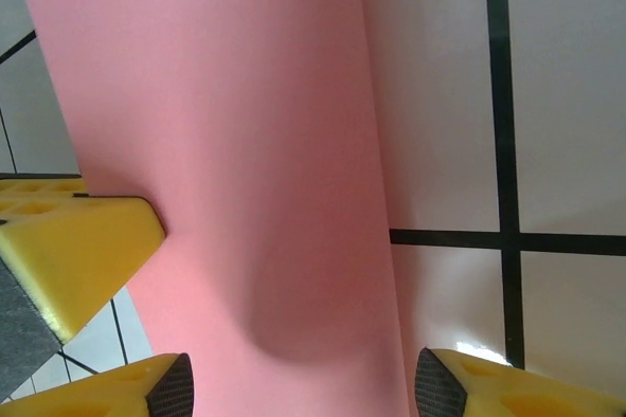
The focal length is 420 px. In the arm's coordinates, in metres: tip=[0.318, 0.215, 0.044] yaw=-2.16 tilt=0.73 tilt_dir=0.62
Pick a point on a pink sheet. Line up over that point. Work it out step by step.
Pink sheet: pixel (212, 80)
Going straight down, the gripper lands at: (361, 331)
Gap right in the image ≈ -0.034 m
Gap up in the image ≈ 0.065 m
Image right, in the arm's axes = (cos(yaw), sin(yaw)) = (cos(-2.16), sin(-2.16)) = (-0.556, -0.831)
Image up, in the arm's axes = (-sin(yaw), cos(yaw)) = (0.831, -0.556)
Move = gap right × image right + gap up × image up = -0.034 × (-0.556, -0.831) + 0.065 × (0.831, -0.556) = (0.073, -0.008) m
New position = tip + move = (0.318, 0.215) + (0.073, -0.008) = (0.391, 0.207) m
Distance to move = √(0.073² + (-0.008)²) = 0.073 m
Lined up already (within 0.02 m)? 0.073 ≥ 0.02, so no
